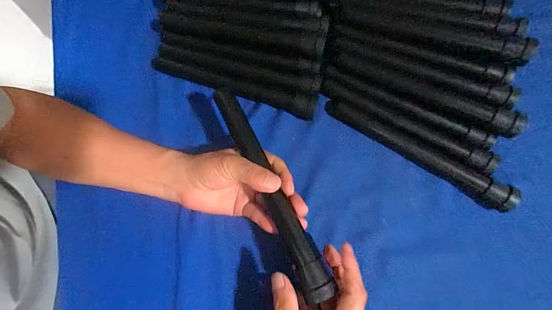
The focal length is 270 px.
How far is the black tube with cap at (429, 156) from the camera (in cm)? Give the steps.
Edge pixels: (326, 110), (517, 204)
True size ≈ 28.9 cm
Apparent size = √((517 − 326)² + (204 − 110)²) = 213 px
Distance from the camera = focal length × true size ÷ apparent size = 270 × 28.9 ÷ 213 = 36.6 cm
